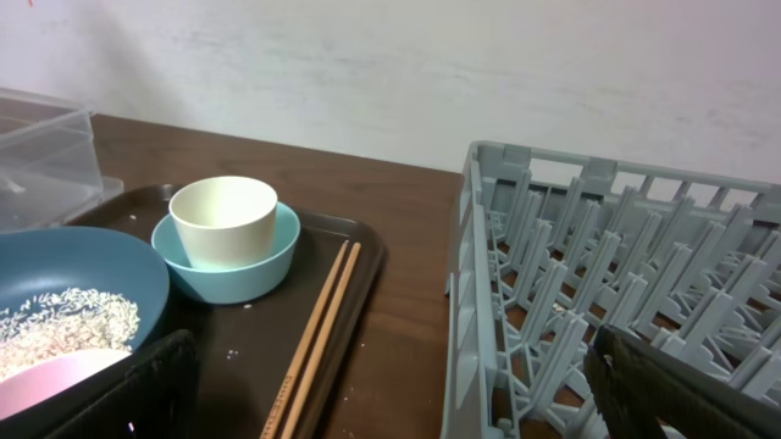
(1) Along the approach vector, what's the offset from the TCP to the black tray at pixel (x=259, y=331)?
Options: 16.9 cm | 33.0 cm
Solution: 16.9 cm
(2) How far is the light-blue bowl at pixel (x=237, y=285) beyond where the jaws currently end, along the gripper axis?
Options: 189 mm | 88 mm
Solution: 189 mm
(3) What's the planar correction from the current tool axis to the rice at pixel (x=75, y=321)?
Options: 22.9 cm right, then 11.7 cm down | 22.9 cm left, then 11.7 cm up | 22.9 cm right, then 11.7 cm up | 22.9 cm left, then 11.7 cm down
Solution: 22.9 cm left, then 11.7 cm down
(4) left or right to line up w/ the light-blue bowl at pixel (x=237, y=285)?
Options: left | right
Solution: left
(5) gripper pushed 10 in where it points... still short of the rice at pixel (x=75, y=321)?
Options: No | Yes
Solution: No
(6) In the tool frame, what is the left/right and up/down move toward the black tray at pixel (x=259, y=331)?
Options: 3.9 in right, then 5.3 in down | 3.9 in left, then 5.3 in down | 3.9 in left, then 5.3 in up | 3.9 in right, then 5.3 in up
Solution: 3.9 in left, then 5.3 in down
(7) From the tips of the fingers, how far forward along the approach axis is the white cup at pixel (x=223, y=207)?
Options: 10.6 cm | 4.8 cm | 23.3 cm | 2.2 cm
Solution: 23.3 cm
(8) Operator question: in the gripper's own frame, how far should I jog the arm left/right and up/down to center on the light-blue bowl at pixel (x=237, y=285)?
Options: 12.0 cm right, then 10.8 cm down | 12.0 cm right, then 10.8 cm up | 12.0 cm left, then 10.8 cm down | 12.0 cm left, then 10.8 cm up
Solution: 12.0 cm left, then 10.8 cm down
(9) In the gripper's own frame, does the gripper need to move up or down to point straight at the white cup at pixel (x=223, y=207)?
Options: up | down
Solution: down
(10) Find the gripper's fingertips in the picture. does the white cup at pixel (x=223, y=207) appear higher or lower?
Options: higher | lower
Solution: higher
